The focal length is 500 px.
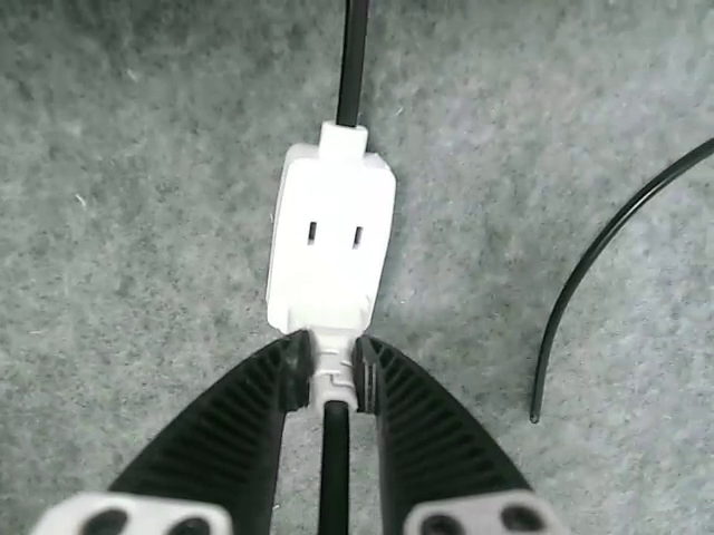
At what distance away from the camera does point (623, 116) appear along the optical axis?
0.486ft

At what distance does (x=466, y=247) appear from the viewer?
0.157 meters

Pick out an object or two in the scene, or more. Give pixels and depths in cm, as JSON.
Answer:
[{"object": "white outlet socket", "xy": [331, 250], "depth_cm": 13.8}, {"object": "white two-prong plug", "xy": [331, 377], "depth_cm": 12.5}]

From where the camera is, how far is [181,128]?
0.441 feet

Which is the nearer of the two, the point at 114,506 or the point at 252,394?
the point at 114,506

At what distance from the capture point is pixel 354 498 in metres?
0.184

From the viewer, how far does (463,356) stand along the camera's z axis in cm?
17.0

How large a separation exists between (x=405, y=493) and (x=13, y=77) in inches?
5.23

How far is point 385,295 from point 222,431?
0.257ft

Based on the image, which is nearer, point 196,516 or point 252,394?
point 196,516

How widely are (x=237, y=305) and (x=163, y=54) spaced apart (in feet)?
0.235

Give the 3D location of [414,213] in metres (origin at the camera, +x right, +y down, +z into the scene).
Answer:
(0.014, -0.017, 0.152)

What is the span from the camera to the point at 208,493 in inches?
3.12

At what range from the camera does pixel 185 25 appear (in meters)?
0.125

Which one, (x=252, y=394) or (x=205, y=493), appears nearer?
(x=205, y=493)

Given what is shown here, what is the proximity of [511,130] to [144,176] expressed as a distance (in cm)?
10.4

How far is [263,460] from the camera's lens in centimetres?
9.1

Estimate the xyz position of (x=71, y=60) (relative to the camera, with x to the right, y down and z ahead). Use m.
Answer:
(-0.073, -0.052, 0.125)
